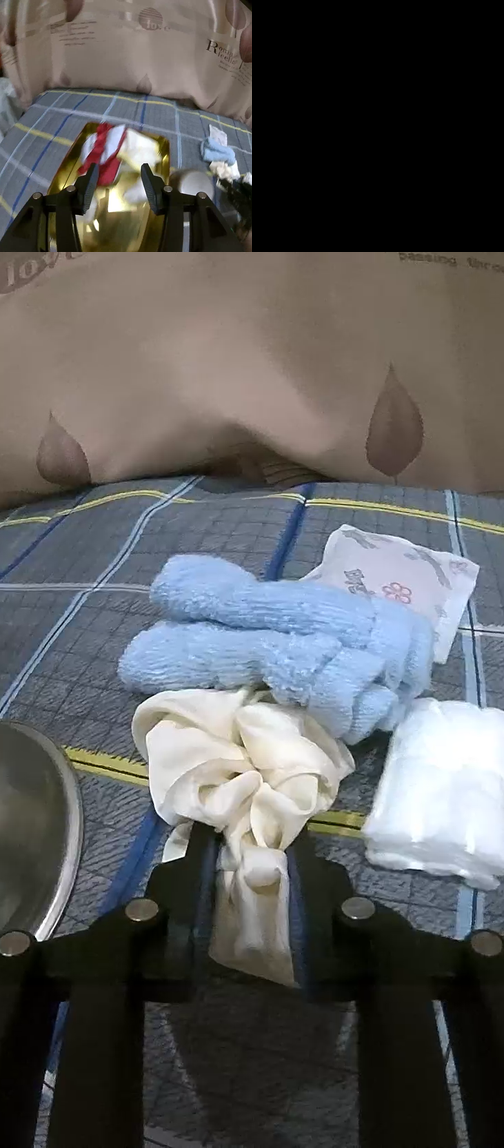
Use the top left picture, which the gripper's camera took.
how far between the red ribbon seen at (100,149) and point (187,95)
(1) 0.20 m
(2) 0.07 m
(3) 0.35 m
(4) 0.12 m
(3) 0.35 m

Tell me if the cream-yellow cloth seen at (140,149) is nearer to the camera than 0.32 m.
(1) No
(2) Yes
(2) Yes

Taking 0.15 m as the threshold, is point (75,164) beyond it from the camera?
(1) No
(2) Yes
(2) Yes

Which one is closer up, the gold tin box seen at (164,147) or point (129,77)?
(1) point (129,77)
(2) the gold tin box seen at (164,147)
(2) the gold tin box seen at (164,147)

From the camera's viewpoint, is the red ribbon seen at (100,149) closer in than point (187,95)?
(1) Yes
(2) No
(1) Yes

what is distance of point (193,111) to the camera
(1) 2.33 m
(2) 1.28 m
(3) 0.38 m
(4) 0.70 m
(3) 0.38 m

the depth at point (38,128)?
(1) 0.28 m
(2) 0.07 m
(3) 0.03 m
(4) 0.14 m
(1) 0.28 m

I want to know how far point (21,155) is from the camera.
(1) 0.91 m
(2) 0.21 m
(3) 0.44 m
(2) 0.21 m

